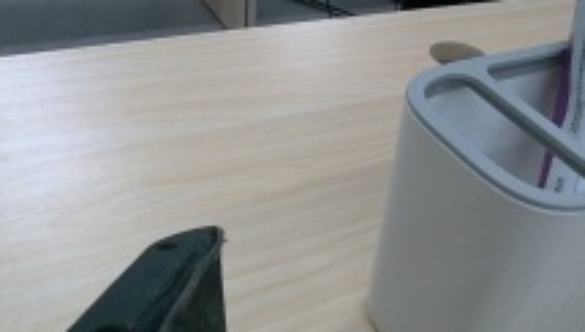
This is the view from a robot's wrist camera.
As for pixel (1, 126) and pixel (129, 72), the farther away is pixel (129, 72).
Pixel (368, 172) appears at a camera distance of 34 centimeters.
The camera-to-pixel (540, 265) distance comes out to 17 centimeters.
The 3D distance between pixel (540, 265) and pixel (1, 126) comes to 30 centimeters.
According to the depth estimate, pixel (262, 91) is 40 centimeters from the camera.
